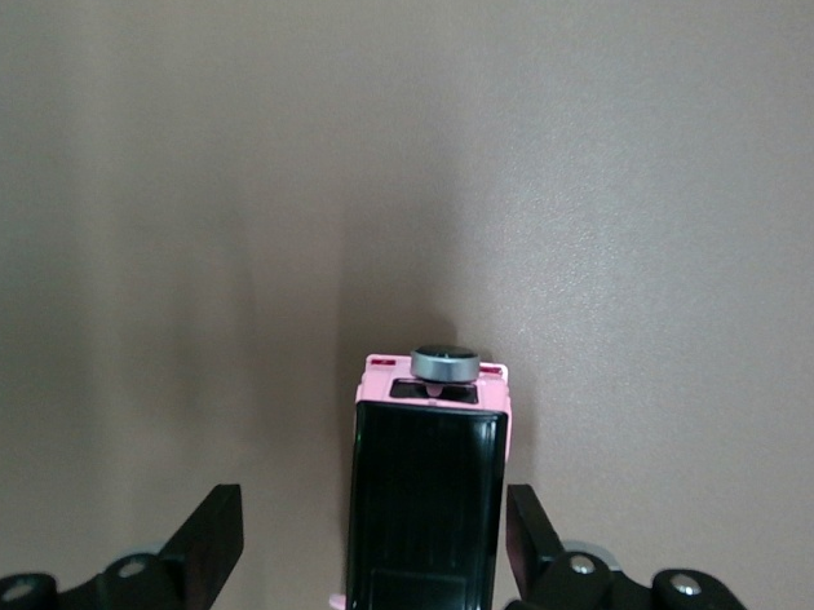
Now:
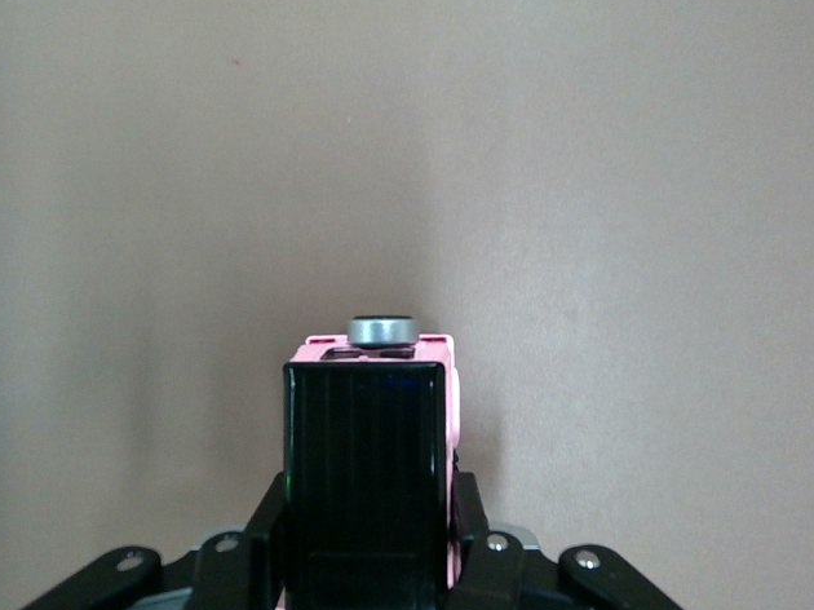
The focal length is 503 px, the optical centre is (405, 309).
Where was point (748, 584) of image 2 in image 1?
[792, 50]
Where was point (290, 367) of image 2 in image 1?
moved
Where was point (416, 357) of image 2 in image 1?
moved
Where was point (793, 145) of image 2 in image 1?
out of view
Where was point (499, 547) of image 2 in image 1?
on the gripper
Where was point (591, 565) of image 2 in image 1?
on the gripper
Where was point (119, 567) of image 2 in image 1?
on the gripper
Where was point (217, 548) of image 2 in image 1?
on the gripper
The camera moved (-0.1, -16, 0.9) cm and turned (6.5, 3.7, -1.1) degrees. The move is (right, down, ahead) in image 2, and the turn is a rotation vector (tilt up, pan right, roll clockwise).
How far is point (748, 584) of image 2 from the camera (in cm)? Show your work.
Match in image 1: (792, 50)
Lens distortion: small
With the camera's turn undone = (792, 50) rotated by (-6.5, -3.7, 1.1) degrees = (730, 134)
Parallax in y = 134 - 584 = -450 px
Pixels from centre = 134 - 309 = -175 px
Depth = (focal length * move down - pixels from centre * move ahead) / parallax = (503 * (-16) - (-175) * 0.9) / (-450) = (-8048 - (-157.5)) / (-450) = -7890.5 / (-450) = 17.5 cm
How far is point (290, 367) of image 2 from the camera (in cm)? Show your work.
Match in image 1: it moved, so can't triangulate
Depth by eye ~ 12.7 cm
